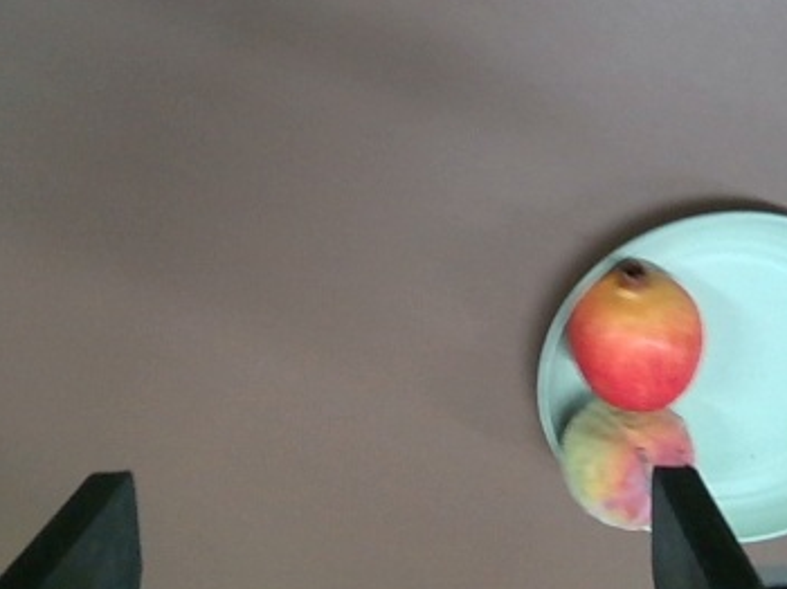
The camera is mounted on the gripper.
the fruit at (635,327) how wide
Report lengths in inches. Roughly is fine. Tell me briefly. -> In reality, the fruit at (635,327) is 3 inches wide.
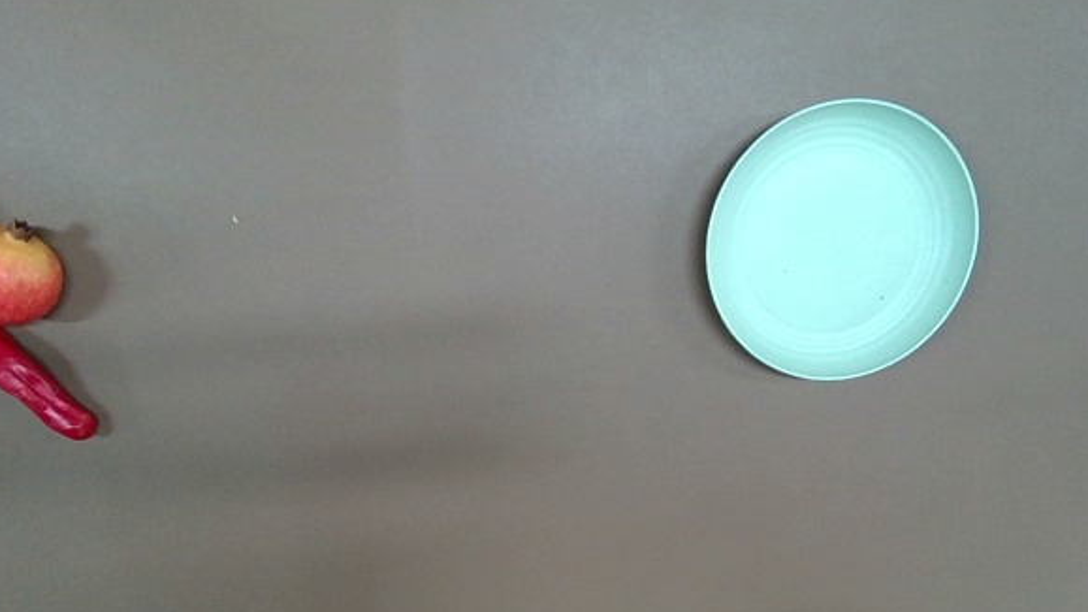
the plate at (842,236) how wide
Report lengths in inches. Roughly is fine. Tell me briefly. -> In reality, the plate at (842,236) is 9 inches wide.
